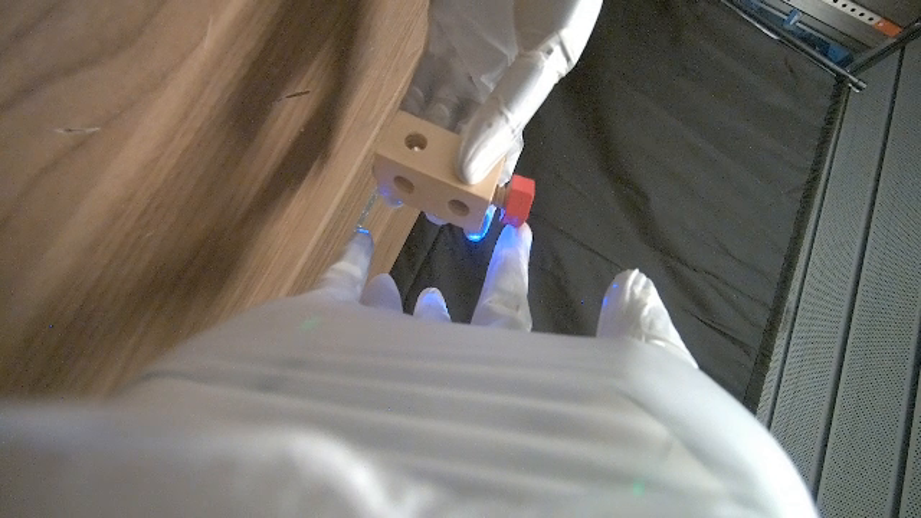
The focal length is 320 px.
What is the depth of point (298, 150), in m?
0.234
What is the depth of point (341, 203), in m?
0.329
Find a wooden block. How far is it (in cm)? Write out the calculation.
Pixel: (433, 158)
Endpoints: (378, 146), (492, 195)
Size in the image = sqrt((492 - 378)^2 + (195 - 146)^2) = 124 px
True size: about 6.0 cm
Distance = focal length * true size / size in the image = 320 * 6.0 / 124 = 15.5 cm
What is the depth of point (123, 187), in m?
0.138
